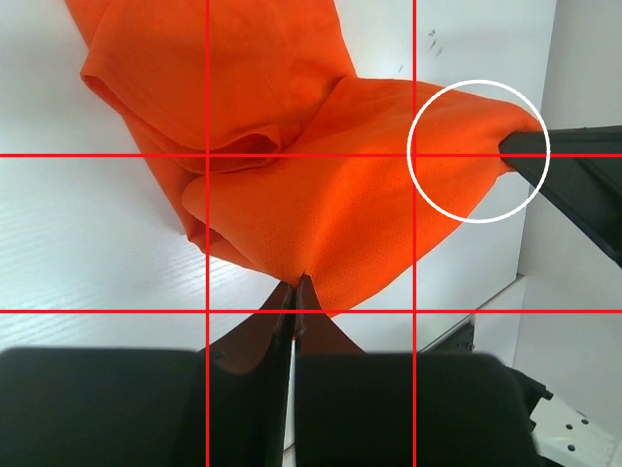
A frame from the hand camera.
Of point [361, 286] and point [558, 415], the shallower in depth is point [361, 286].
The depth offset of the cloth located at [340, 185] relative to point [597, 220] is -0.03 metres.
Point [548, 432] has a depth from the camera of 0.44 metres.
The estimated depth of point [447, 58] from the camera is 0.42 metres.
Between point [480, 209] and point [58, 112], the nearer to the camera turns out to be point [58, 112].
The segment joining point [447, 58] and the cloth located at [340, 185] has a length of 0.34 metres.
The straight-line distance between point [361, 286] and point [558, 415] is 0.43 metres.
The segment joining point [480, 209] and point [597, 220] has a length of 0.38 metres.
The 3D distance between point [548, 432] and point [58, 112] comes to 0.56 metres.
